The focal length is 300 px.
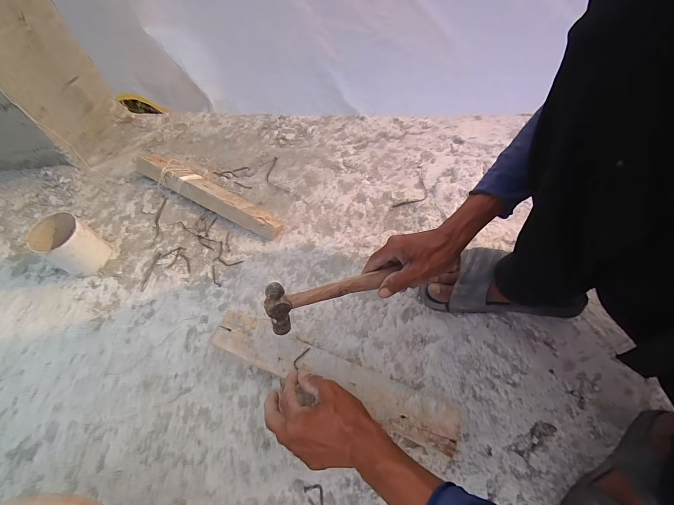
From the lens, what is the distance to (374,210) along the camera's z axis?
60.7 centimetres

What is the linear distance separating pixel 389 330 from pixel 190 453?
0.32 meters

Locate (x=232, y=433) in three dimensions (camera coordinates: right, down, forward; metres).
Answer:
(-0.143, 0.248, 0.406)

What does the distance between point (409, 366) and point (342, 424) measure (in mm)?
169

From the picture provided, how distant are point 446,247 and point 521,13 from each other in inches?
55.72

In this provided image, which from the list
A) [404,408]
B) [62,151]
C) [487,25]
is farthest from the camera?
[487,25]

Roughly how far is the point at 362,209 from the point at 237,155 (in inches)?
13.16

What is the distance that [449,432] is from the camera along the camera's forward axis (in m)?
0.37

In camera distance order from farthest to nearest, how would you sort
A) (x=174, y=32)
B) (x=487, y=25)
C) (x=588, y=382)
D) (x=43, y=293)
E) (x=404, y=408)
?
(x=487, y=25) > (x=174, y=32) > (x=43, y=293) > (x=588, y=382) > (x=404, y=408)

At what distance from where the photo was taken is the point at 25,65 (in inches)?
21.47

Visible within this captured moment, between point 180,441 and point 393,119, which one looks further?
point 393,119

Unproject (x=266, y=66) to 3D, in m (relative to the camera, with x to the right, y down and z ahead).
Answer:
(-0.241, -0.632, 1.003)

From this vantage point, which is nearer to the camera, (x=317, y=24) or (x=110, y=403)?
(x=110, y=403)

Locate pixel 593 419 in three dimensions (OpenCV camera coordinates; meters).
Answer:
(0.360, 0.234, 0.415)

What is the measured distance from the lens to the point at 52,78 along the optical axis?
593 mm

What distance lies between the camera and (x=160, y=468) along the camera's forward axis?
1.261 ft

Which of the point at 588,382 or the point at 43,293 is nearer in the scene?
the point at 588,382

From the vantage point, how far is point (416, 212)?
0.60 m

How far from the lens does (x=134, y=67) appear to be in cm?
120.8

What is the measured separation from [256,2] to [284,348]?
96.3 centimetres

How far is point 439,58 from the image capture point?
1.22 metres

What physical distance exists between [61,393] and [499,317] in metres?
0.68

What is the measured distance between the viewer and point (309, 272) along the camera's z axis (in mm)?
531
